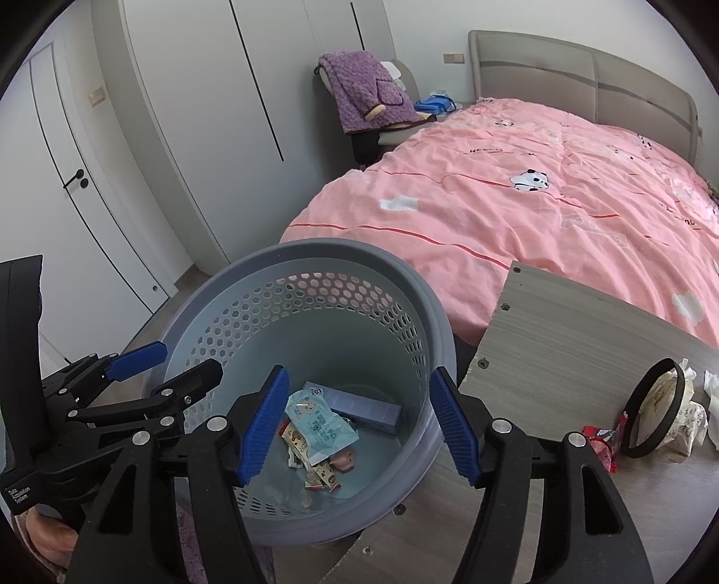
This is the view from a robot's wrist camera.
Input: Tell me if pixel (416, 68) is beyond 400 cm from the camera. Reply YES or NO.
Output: NO
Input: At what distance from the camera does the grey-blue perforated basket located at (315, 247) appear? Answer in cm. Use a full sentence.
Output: The scene depth at the grey-blue perforated basket located at (315, 247) is 26.8 cm.
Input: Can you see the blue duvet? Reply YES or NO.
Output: NO
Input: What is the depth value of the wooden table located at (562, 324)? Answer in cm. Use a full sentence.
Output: The wooden table located at (562, 324) sits 17.8 cm from the camera.
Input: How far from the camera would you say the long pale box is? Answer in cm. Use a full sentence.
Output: The distance between the lens and the long pale box is 36.1 cm.
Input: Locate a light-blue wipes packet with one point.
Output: (321, 427)
